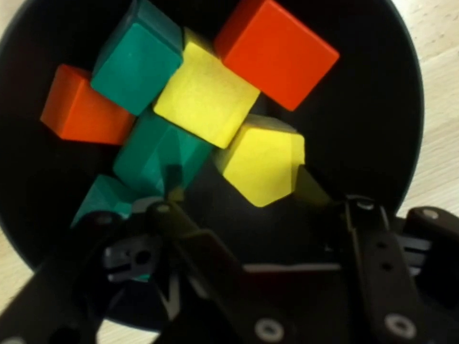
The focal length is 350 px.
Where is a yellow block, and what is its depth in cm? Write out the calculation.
Pixel: (265, 164)
Endpoints: (235, 134), (295, 185)
Apparent size = sqrt((295 - 235)^2 + (185 - 134)^2) = 79 px
Real size ≈ 4.0 cm
Distance = focal length * real size / apparent size = 350 * 4.0 / 79 = 17.7 cm
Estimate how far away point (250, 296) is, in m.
0.073
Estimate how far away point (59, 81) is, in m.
0.151
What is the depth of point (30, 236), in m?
0.155
